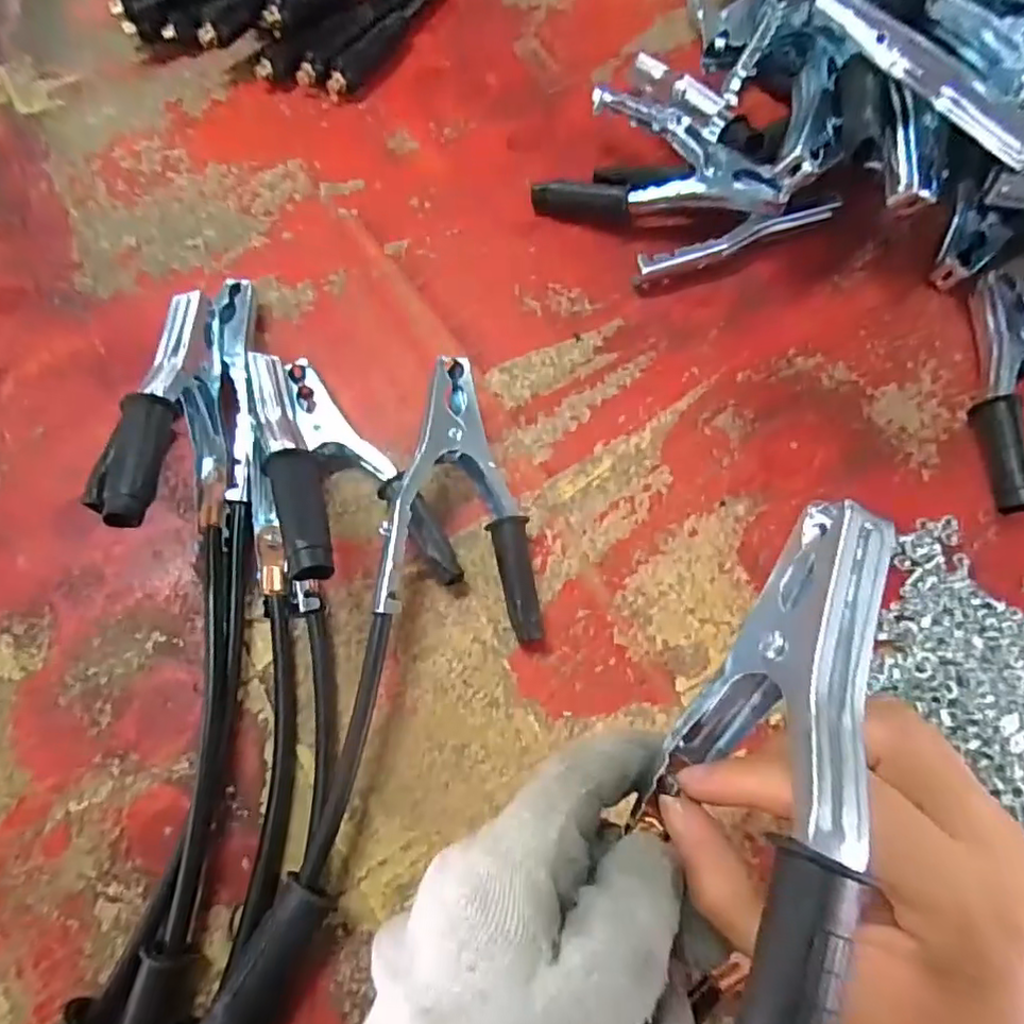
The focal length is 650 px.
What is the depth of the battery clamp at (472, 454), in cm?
32.9
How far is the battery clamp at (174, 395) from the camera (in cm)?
33.0
